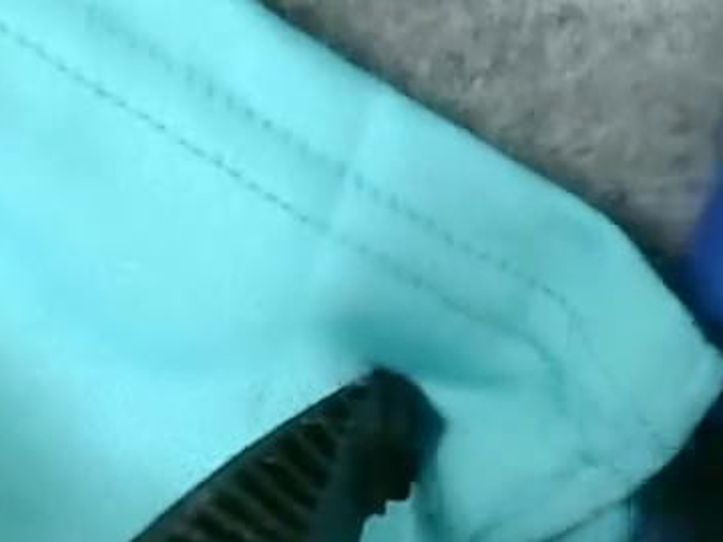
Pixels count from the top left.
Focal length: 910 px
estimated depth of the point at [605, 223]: 11 centimeters
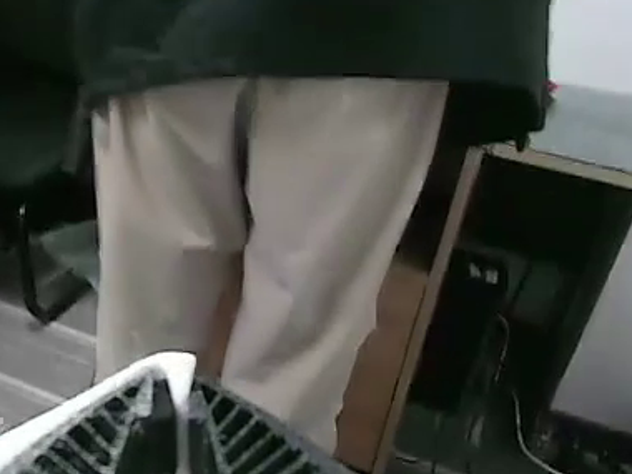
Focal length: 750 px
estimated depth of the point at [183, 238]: 67 centimeters
